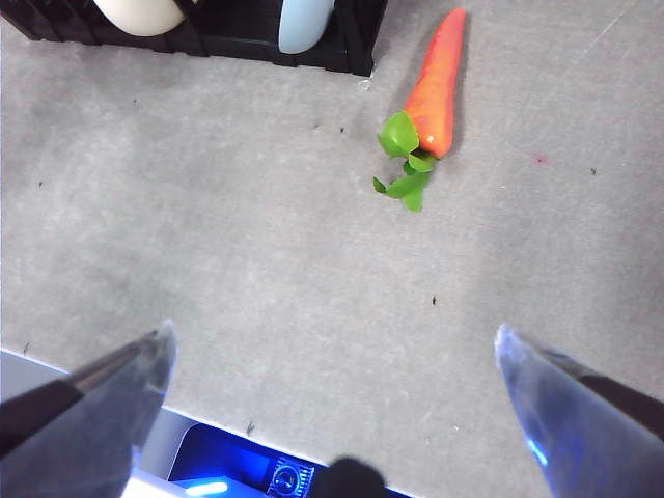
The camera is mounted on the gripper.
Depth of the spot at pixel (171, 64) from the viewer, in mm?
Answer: approximately 462 mm
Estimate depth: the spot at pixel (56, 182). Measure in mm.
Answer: approximately 452 mm
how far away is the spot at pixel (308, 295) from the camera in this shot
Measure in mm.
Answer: approximately 365 mm
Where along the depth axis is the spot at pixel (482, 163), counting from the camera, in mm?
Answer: approximately 363 mm
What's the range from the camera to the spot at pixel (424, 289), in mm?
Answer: approximately 346 mm
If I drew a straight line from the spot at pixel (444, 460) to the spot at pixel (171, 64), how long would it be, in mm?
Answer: approximately 486 mm
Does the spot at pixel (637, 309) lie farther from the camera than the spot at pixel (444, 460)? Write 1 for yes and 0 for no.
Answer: 1
